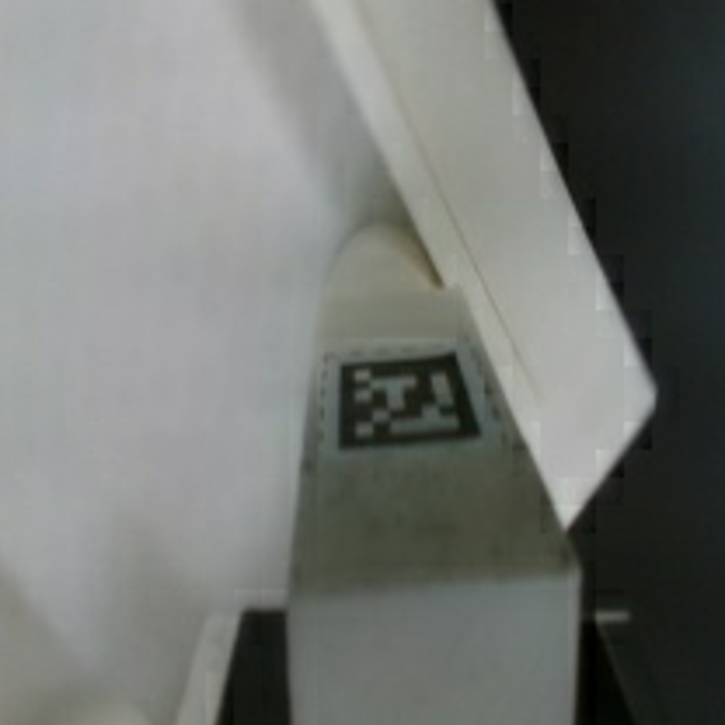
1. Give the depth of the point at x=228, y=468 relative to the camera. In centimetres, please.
15.5
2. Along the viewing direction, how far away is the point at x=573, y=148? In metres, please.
0.143
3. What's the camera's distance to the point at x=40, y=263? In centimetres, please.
14.2
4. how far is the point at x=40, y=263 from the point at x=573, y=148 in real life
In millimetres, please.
138
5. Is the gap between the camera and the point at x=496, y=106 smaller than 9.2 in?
Yes.
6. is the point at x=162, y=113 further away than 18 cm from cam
No.
